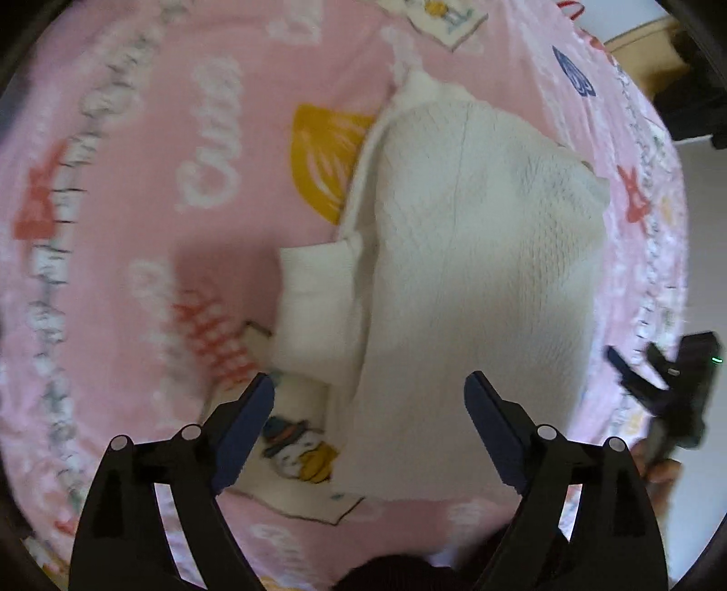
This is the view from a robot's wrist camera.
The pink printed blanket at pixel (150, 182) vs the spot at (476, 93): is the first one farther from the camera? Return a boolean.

false

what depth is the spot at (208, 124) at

176 millimetres

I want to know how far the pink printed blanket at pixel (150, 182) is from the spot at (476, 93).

329 millimetres

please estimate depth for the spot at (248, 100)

181 millimetres

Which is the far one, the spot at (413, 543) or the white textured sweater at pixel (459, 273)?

the spot at (413, 543)

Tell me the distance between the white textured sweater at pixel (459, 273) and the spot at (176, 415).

261 millimetres

